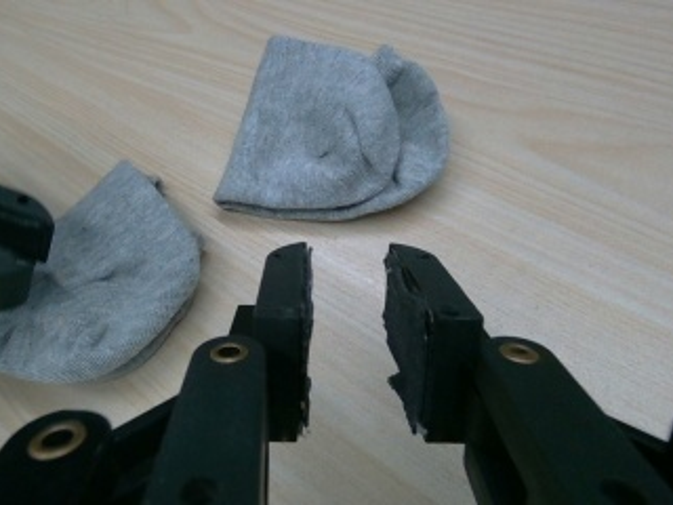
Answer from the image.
> For this image, is the camera closer to the point at (55, 198) or not, when compared with the point at (461, 232)?
nope
> Tell me the distance between the camera and the point at (49, 207).
0.197 m
> Would you say the point at (240, 108) lies more than 0.3 m from where the camera is?
nope
